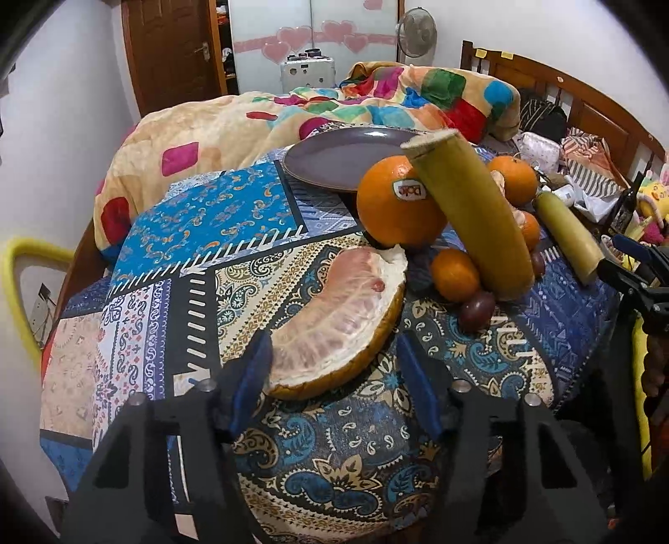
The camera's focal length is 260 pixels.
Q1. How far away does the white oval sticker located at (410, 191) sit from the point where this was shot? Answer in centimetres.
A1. 14.2 centimetres.

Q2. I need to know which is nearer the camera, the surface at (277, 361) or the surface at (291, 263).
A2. The surface at (277, 361).

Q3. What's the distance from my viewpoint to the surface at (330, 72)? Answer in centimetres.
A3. 134.2 centimetres.

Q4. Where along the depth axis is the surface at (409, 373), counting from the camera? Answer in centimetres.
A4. 9.6 centimetres.

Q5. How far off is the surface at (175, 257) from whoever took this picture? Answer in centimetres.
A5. 19.5 centimetres.

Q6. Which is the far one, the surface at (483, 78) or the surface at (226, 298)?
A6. The surface at (483, 78).

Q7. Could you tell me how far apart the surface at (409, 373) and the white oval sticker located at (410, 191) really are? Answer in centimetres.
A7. 10.0 centimetres.

